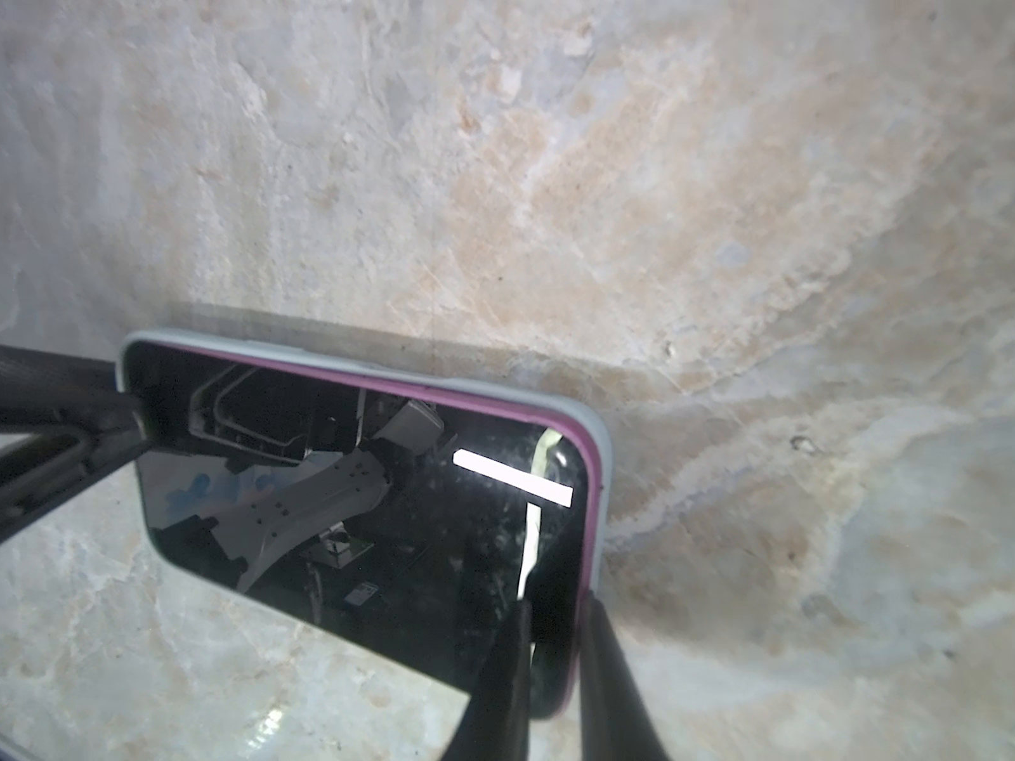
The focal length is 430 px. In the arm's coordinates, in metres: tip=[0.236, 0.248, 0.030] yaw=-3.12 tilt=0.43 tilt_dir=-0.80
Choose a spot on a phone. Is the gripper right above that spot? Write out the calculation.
Phone: at (384, 500)
Where the gripper would land: (554, 613)
Error right in the image ~ -0.046 m
Error up in the image ~ 0.019 m
Image right, in the arm's axes = (cos(yaw), sin(yaw)) = (cos(-3.12), sin(-3.12)) = (-1.000, -0.022)
Image up, in the arm's axes = (-sin(yaw), cos(yaw)) = (0.022, -1.000)
Move = error right * image right + error up * image up = -0.046 * (-1.000, -0.022) + 0.019 * (0.022, -1.000) = (0.046, -0.018) m
Target = tip + move = (0.236, 0.248) + (0.046, -0.018) = (0.282, 0.230) m
Length of the move = sqrt(0.046**2 + (-0.018)**2) = 0.049 m
Lined up (within 0.02 m)? 0.049 >= 0.02, so no
